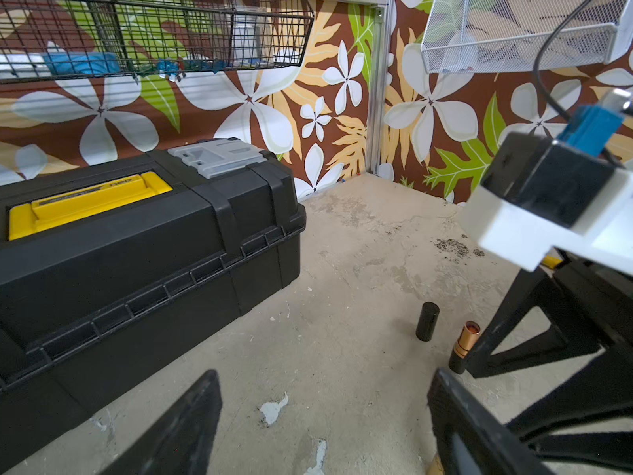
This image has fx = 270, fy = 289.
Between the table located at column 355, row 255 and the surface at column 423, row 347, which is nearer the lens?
the surface at column 423, row 347
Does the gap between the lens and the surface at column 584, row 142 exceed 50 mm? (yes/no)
yes
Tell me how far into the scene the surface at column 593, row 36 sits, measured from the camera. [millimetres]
311 mm
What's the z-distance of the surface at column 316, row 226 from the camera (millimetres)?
556 mm
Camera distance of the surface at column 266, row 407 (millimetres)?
284 mm
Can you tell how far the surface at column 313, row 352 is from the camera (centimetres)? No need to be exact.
33 cm
